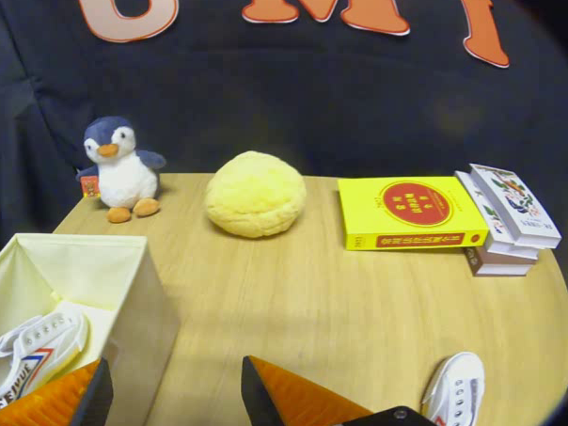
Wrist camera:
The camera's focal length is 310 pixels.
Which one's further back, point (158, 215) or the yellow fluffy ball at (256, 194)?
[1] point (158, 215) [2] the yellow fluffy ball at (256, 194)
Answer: [1]
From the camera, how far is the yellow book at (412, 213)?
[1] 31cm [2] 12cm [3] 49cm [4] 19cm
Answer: [3]
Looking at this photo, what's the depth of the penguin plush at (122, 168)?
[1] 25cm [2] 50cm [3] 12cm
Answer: [2]
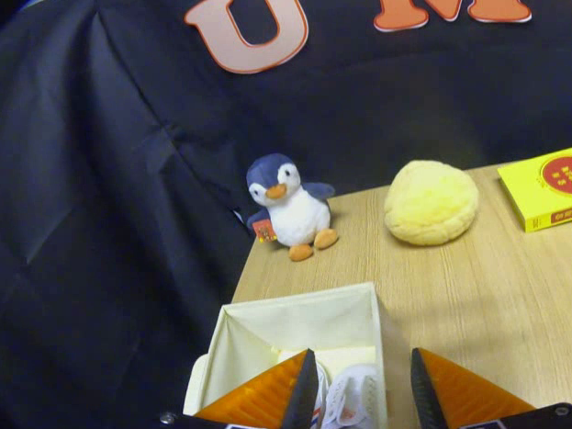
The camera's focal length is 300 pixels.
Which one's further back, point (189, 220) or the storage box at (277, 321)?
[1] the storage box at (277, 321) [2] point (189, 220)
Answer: [2]
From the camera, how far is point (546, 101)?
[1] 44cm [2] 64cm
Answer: [1]
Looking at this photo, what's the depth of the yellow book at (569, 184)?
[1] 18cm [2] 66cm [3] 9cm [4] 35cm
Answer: [4]
